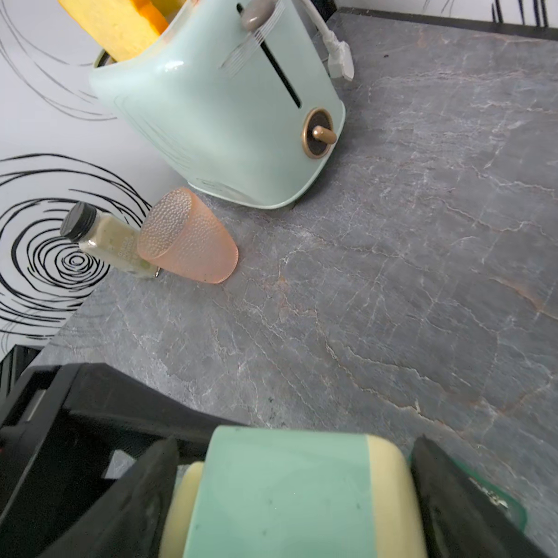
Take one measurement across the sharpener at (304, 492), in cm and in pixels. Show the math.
Real span ~ 6.1 cm
Opposite edges: (193, 492), (415, 492)
Span in the image = 415 - 193 = 222 px
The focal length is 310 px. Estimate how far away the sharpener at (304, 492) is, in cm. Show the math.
Depth = focal length * real span / span in the image = 310 * 6.1 / 222 = 8.5 cm
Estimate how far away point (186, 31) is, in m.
0.202
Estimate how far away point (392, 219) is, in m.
0.259
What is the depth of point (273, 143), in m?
0.260
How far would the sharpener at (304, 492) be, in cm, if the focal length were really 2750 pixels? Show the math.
Depth = focal length * real span / span in the image = 2750 * 6.1 / 222 = 75.6 cm
